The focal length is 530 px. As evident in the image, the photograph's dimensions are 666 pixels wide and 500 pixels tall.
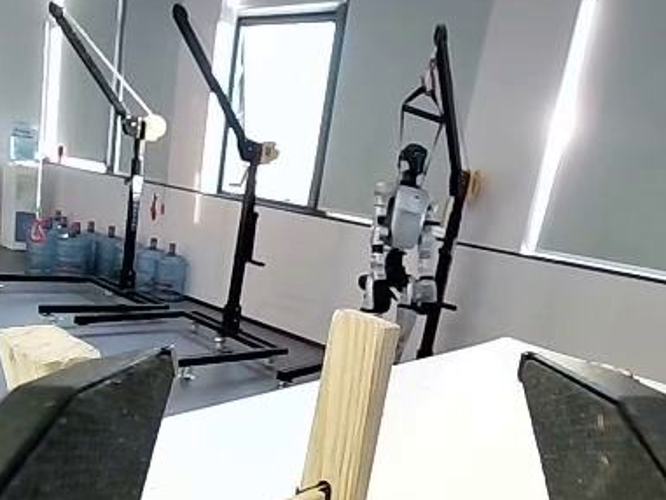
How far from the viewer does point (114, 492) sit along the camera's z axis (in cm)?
7.7

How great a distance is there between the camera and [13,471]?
0.197 ft

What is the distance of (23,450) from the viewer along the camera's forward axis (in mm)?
62

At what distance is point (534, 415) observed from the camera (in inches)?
3.51

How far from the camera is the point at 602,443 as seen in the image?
6.7 centimetres
